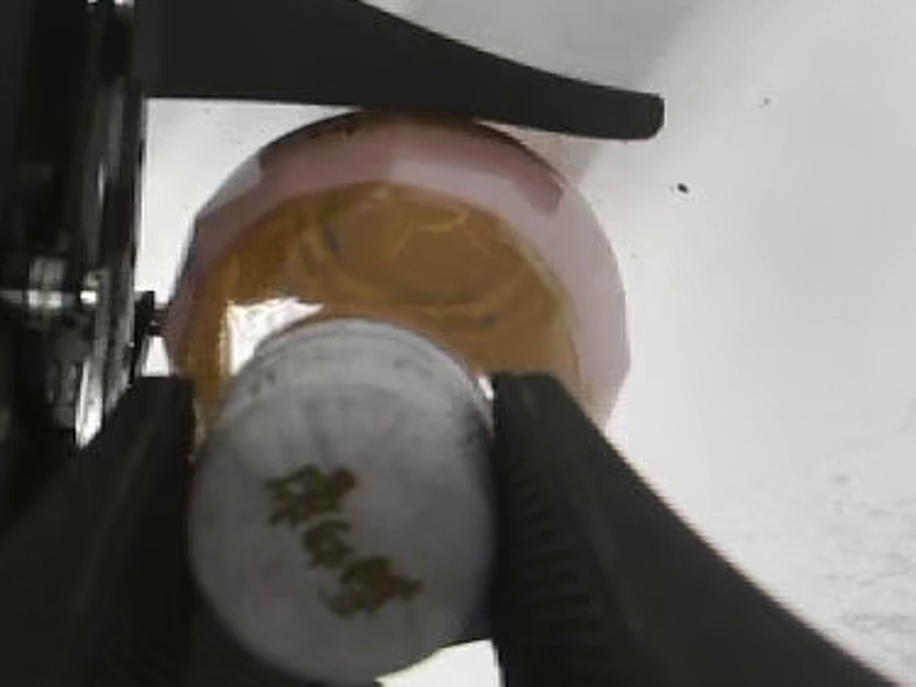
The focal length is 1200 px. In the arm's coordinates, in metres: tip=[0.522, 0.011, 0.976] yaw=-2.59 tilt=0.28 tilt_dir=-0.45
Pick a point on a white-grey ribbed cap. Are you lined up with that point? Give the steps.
White-grey ribbed cap: at (343, 519)
Where the gripper would land: (349, 468)
Error right in the picture: about 0.002 m
Error up in the picture: about 0.002 m
Picture right, in the arm's axes = (cos(yaw), sin(yaw)) = (cos(-2.59), sin(-2.59)) = (-0.852, -0.524)
Picture up, in the arm's axes = (-sin(yaw), cos(yaw)) = (0.524, -0.852)
Move = error right * picture right + error up * picture up = 0.002 * (-0.852, -0.524) + 0.002 * (0.524, -0.852) = (-0.001, -0.003) m
Goal = tip + move = (0.522, 0.011) + (-0.001, -0.003) = (0.521, 0.008) m
Distance to move = sqrt((-0.001)^2 + (-0.003)^2) = 0.003 m
Lined up (within 0.02 m)? 0.003 < 0.02, so yes
